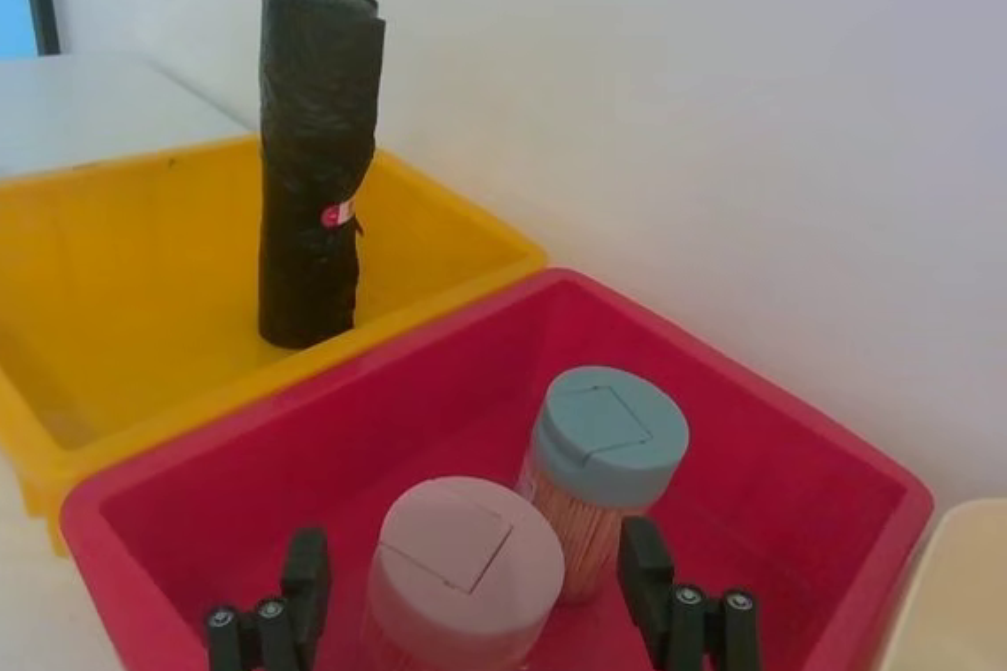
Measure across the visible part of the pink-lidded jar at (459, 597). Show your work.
Actual span ≈ 4.5 cm
Edge pixels: (370, 584), (548, 610)
Apparent span = sqrt((548 - 370)^2 + (610 - 584)^2) = 180 px
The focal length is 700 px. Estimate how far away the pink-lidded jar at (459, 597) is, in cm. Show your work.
Depth = focal length * actual span / apparent span = 700 * 4.5 / 180 = 17.5 cm
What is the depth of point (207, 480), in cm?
21.7
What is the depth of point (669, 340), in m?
0.298
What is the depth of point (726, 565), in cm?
29.6
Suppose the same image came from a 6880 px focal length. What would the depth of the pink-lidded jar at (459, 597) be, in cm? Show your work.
Depth = focal length * actual span / apparent span = 6880 * 4.5 / 180 = 172.0 cm
